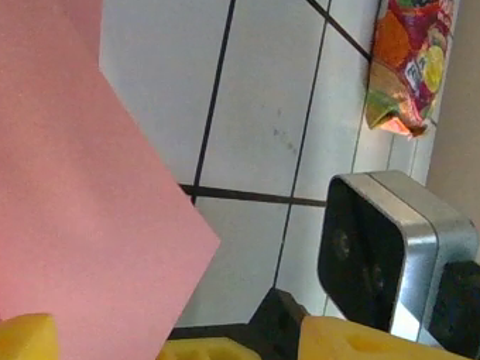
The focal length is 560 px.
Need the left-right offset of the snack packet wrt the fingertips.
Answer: 6.1 in to the right.
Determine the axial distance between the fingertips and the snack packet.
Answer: Around 11.3 in.
